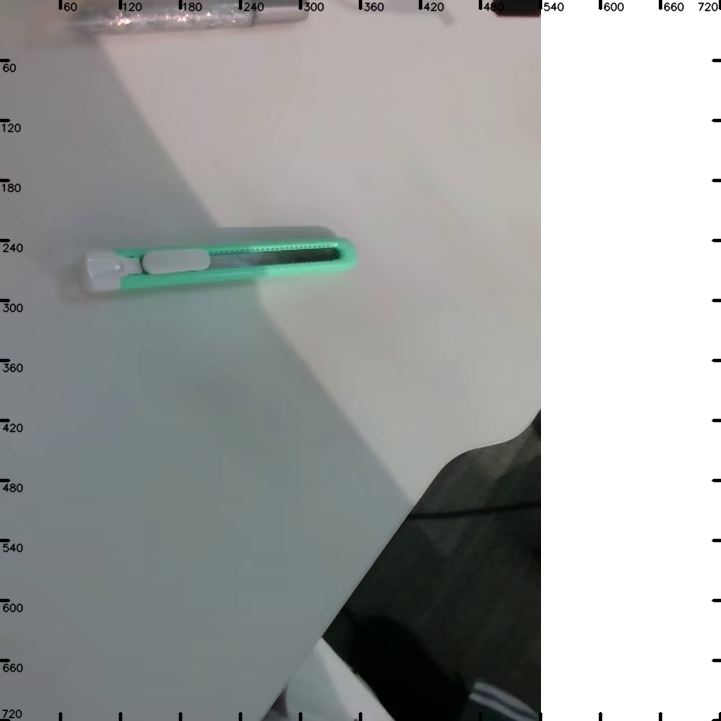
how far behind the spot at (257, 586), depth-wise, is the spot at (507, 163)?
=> ~4.7 in.
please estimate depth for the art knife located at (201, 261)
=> ~10.8 in.
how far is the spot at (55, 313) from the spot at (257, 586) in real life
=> ~5.1 in.
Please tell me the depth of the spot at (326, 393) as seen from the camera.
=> ~11.8 in.
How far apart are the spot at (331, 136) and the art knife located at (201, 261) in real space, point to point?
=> ~4.3 in.
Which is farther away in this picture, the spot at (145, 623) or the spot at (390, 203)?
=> The spot at (390, 203).
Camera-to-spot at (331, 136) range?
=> ~13.2 in.
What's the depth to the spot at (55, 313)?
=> ~10.1 in.
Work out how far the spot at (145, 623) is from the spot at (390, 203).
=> ~8.7 in.
